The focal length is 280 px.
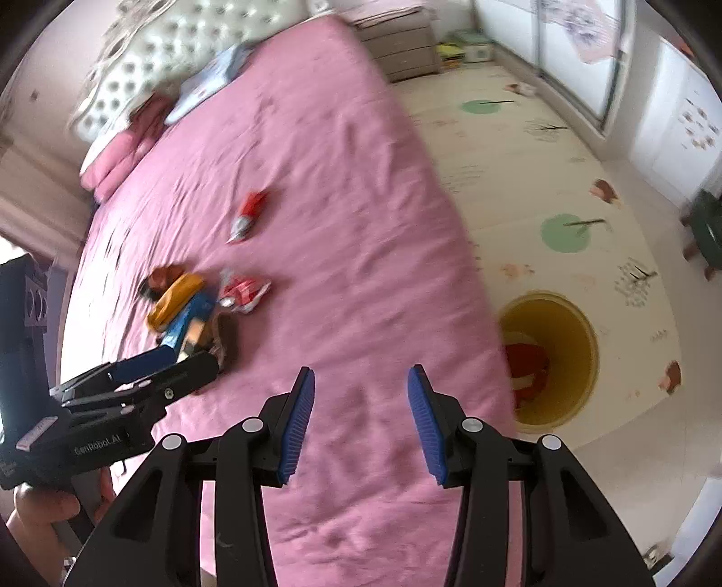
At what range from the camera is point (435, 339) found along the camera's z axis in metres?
0.302

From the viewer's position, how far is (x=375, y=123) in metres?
0.432

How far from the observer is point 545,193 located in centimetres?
79.8

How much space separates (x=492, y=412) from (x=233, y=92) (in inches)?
49.76

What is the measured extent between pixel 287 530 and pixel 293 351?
256 mm

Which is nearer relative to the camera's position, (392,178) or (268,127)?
(392,178)

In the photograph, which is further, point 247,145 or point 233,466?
point 247,145

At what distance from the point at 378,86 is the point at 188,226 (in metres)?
0.538

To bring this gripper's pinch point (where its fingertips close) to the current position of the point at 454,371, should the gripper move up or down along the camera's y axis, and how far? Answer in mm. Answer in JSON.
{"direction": "down", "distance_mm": 38}

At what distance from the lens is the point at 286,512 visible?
0.917 feet

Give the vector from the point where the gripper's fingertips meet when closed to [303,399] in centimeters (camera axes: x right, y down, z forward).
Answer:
(-2.3, 0.1, -2.6)

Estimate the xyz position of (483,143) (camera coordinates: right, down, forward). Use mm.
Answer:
(521, -671, 935)

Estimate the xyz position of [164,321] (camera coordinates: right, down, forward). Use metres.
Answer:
(-0.331, 0.030, 0.384)

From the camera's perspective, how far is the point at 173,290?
0.386 meters

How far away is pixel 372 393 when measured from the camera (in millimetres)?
304

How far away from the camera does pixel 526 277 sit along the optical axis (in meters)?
0.758

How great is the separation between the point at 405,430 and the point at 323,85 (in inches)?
29.88

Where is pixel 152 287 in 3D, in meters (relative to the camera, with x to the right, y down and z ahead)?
(-0.451, -0.034, 0.479)

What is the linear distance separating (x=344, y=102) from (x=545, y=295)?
597 millimetres

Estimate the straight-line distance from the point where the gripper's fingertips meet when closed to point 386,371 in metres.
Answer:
0.184

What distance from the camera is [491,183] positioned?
0.878 meters

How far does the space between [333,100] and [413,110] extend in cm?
83.7

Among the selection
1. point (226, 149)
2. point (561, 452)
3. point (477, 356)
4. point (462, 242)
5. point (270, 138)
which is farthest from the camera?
point (226, 149)

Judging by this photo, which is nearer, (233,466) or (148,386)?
(233,466)

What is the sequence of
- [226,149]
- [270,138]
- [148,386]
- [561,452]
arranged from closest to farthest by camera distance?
[561,452] → [148,386] → [270,138] → [226,149]

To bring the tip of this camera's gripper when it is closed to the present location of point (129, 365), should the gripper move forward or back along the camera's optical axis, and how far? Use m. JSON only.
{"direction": "forward", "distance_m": 0.027}

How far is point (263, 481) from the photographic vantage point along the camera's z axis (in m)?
0.067
